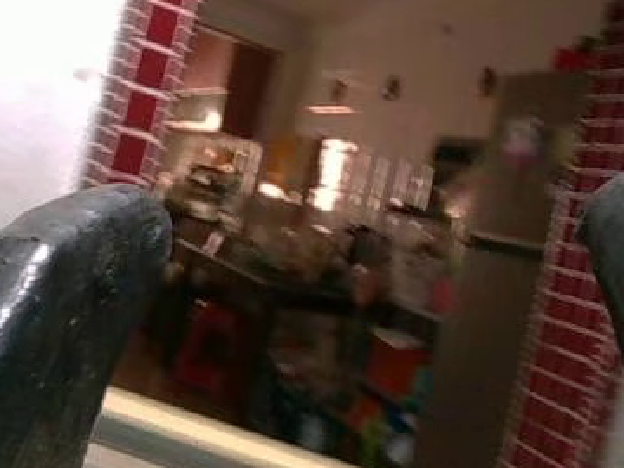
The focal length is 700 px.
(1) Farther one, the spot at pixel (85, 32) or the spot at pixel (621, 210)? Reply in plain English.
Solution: The spot at pixel (85, 32), I'd say.
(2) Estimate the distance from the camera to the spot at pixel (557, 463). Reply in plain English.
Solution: The depth is 1145 millimeters.
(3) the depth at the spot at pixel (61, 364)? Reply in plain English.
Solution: The depth is 72 millimeters.
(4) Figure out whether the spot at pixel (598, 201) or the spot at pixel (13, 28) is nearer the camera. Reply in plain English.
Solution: The spot at pixel (598, 201), it seems.
